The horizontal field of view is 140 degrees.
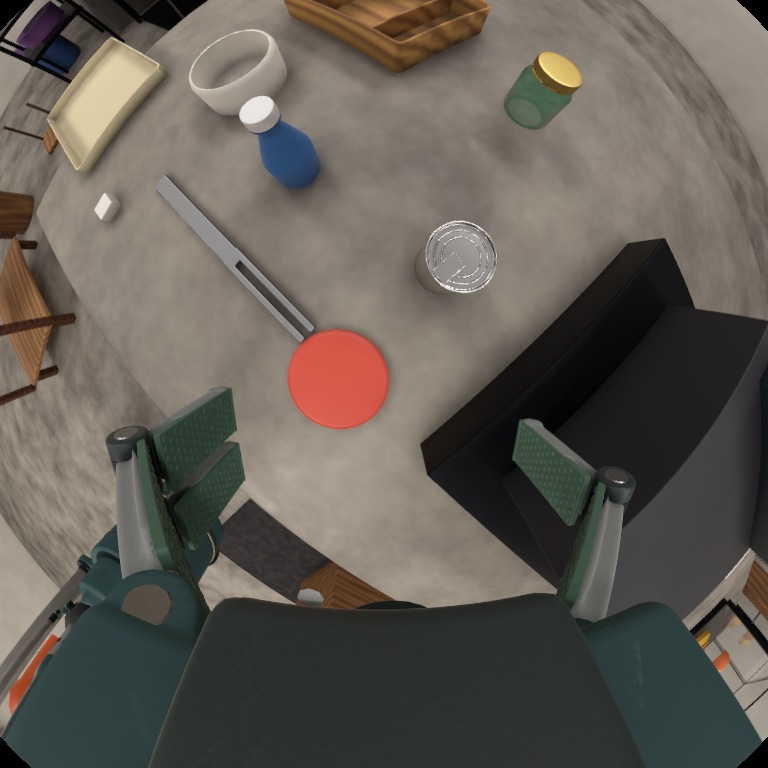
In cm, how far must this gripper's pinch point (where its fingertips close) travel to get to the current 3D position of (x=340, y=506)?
25.3

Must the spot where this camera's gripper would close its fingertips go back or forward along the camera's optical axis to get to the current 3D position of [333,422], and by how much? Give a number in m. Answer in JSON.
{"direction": "forward", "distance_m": 0.172}

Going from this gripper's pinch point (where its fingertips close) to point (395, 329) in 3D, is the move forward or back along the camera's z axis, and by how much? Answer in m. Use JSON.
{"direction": "forward", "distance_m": 0.153}

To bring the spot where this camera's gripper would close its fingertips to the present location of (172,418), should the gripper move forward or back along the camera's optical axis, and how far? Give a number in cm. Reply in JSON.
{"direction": "back", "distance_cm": 6.0}

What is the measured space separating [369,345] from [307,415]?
10.5 centimetres

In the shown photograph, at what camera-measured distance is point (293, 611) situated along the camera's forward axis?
2.0 cm

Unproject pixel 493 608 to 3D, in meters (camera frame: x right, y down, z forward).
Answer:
(0.009, 0.018, 0.020)

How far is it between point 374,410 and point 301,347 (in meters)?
0.104

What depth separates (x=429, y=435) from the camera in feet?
1.174

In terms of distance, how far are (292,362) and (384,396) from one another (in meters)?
0.106

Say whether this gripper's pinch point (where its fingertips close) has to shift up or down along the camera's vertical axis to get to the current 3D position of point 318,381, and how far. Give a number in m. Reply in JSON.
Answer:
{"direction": "up", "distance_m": 0.035}

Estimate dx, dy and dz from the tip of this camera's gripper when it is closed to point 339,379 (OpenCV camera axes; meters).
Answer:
(-0.044, -0.037, 0.159)

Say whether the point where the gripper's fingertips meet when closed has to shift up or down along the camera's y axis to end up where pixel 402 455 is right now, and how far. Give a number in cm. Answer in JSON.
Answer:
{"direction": "down", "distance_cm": 5.2}

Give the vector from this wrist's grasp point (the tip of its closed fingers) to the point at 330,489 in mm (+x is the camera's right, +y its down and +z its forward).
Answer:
(-64, 101, 205)

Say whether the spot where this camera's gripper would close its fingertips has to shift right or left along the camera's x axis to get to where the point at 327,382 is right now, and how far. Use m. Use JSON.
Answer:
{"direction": "left", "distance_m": 0.057}

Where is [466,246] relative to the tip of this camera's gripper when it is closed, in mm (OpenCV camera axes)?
(67, -138, 49)

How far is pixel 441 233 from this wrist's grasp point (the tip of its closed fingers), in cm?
16.2

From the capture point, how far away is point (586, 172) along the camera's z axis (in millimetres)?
270

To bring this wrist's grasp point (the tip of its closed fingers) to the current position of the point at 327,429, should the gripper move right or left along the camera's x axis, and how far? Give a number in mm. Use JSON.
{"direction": "left", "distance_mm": 61}

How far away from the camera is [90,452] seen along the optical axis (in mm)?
1467
